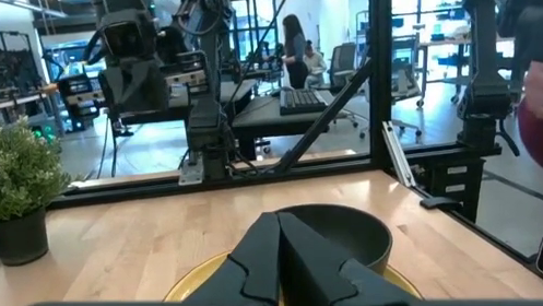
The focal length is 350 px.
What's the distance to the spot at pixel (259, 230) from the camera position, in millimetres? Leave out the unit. 90
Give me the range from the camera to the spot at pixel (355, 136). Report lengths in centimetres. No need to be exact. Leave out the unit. 350
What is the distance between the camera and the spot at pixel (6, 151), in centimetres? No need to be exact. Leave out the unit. 44
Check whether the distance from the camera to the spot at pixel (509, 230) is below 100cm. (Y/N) N
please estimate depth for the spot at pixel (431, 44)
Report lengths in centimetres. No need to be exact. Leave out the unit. 448
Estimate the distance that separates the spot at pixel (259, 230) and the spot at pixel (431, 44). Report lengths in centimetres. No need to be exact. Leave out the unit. 497
